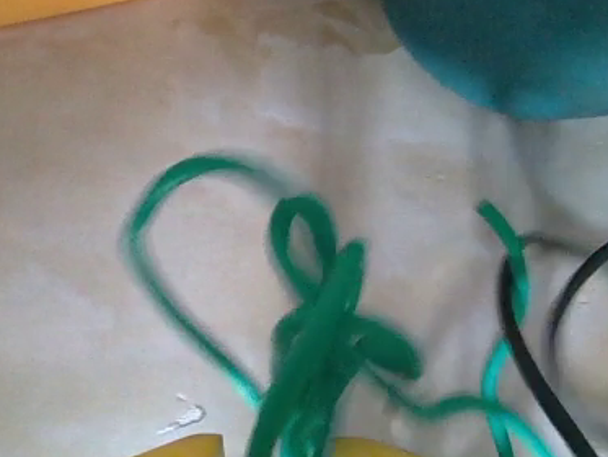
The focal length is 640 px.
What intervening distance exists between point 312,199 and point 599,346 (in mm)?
83

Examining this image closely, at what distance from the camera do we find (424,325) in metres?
0.153

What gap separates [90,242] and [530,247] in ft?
0.366

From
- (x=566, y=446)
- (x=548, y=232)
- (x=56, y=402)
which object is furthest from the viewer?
(x=548, y=232)

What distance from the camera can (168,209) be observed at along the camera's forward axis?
0.479 ft

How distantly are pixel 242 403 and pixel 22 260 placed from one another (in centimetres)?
5.5

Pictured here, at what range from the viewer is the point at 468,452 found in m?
0.143

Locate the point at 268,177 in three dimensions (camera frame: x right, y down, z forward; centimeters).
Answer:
(-0.9, -1.3, 15.7)

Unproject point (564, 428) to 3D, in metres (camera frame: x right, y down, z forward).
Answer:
(0.060, 0.046, 0.150)

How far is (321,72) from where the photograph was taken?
176 millimetres

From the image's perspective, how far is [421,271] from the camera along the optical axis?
0.159 meters

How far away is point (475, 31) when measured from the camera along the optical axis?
15.1cm

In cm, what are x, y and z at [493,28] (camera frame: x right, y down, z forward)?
(4.3, -4.5, 14.7)

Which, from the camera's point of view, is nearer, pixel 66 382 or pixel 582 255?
pixel 66 382

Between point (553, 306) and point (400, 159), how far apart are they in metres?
0.054

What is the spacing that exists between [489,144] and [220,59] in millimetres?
78

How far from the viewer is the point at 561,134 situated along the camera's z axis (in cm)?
19.2

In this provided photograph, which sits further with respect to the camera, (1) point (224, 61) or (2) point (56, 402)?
(1) point (224, 61)

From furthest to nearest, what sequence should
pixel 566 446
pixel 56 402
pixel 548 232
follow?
pixel 548 232 → pixel 566 446 → pixel 56 402

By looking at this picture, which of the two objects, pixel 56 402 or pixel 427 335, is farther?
pixel 427 335

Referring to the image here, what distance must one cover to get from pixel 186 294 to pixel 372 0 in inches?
4.26

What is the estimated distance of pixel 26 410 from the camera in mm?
120

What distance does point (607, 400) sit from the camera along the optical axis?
159mm
